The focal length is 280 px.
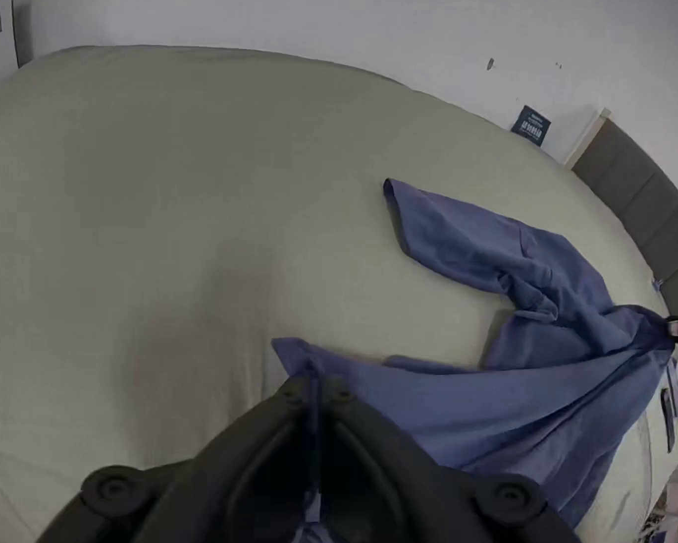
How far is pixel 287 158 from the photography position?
11.25 inches

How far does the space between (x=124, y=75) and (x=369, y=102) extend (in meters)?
0.496

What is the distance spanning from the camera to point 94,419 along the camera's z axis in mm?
103

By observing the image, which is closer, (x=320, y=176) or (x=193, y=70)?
(x=320, y=176)

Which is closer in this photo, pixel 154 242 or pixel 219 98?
pixel 154 242

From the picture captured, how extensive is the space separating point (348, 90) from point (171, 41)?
1.897 feet

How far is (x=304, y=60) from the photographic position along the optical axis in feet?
1.995

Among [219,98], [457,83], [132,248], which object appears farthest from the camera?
[457,83]

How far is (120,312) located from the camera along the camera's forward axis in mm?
143

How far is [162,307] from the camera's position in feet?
0.512

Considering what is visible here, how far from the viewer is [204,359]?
0.149 m

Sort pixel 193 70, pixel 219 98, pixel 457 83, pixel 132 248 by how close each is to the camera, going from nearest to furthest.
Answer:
pixel 132 248 < pixel 219 98 < pixel 193 70 < pixel 457 83

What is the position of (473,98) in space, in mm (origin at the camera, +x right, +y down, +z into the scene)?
(469, -577, 768)

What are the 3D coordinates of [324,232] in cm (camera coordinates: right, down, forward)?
(-1.2, -3.3, 23.7)

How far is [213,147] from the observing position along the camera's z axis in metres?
0.265

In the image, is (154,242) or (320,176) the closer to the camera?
(154,242)

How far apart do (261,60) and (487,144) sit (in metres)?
0.575

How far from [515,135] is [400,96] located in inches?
22.13

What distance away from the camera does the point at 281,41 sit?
1.962 ft

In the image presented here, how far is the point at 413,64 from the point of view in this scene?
26.71 inches

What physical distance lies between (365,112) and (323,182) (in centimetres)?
25.7

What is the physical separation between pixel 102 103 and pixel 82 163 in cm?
17.5

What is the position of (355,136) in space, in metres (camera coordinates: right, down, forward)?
(0.025, -0.190, 0.367)
